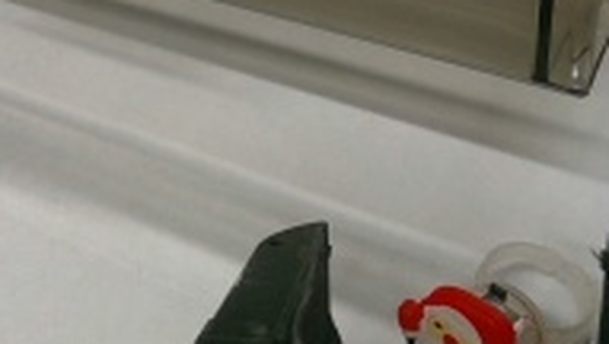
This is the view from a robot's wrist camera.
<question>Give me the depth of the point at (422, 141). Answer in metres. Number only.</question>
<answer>0.139</answer>
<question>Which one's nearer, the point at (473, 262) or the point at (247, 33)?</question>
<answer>point at (473, 262)</answer>
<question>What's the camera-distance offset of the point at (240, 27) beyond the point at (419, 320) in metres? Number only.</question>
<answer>0.076</answer>
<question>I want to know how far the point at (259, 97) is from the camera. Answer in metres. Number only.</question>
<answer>0.156</answer>
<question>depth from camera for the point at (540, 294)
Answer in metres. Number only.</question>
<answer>0.113</answer>
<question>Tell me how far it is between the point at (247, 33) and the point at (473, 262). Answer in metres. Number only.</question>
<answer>0.081</answer>
